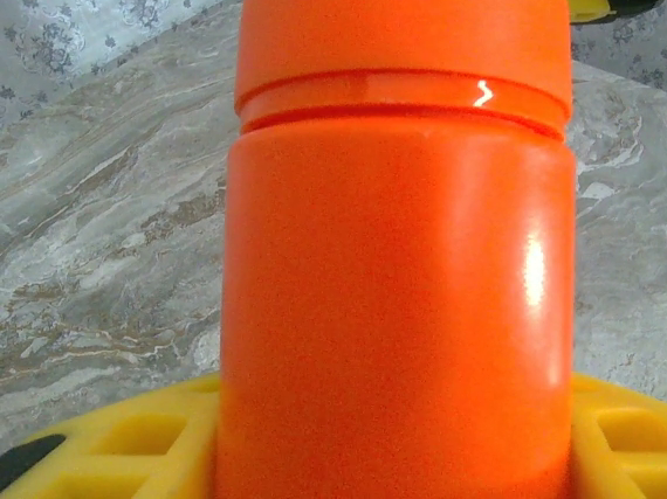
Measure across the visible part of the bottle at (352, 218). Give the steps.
Actual size ≈ 4.8 cm
Endpoints: (226, 217), (572, 221)
Size in pixels = √((572 - 226)² + (221 - 217)²) = 346 px
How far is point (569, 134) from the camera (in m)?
0.482
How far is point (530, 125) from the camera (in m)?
0.060
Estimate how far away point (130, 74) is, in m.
0.484
